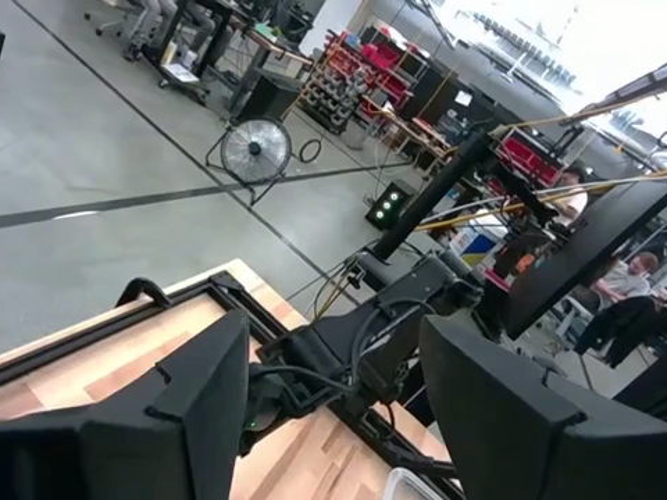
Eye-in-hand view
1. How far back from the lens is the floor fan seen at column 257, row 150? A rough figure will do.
Approximately 126 in.
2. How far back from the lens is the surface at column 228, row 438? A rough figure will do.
Approximately 3 in.
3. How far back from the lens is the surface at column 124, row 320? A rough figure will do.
Approximately 28 in.
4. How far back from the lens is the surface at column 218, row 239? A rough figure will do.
Approximately 108 in.
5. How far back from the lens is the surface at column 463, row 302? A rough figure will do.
Approximately 23 in.
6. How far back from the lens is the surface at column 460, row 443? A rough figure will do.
Approximately 3 in.
